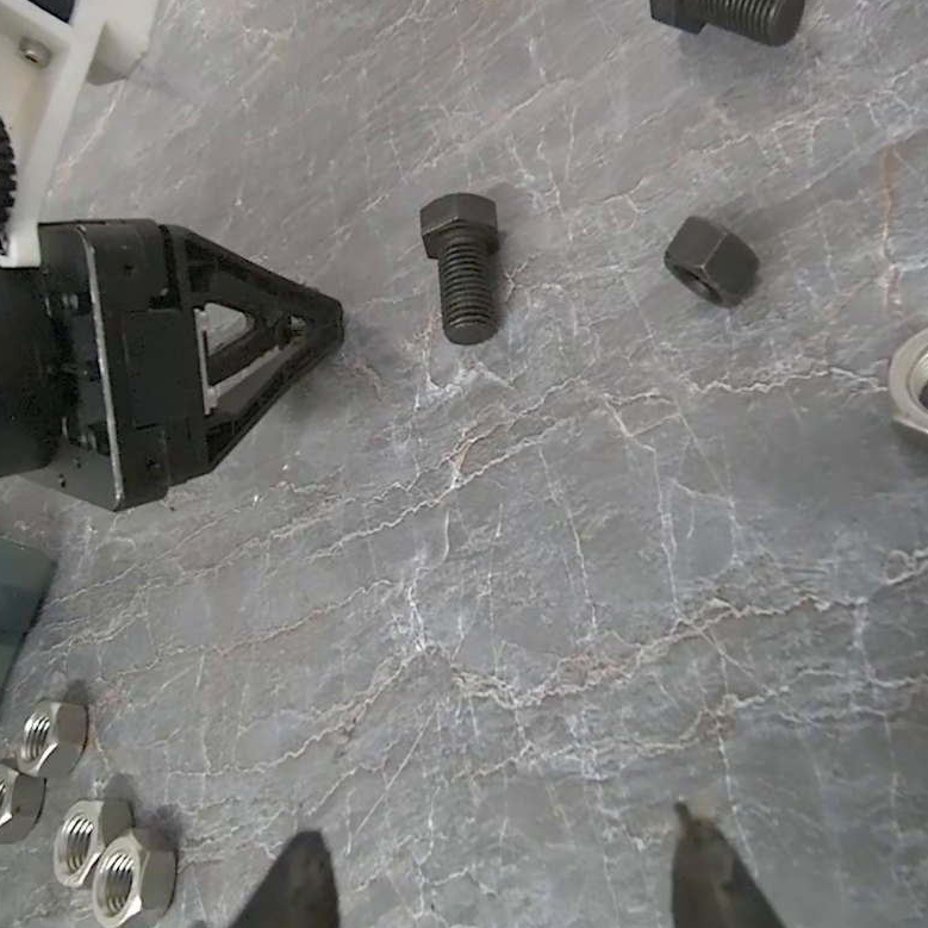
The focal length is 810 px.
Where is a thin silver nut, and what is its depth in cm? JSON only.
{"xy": [100, 818], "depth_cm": 25.5}
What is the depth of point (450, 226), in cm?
24.4
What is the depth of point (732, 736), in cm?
17.0
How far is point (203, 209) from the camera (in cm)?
38.3
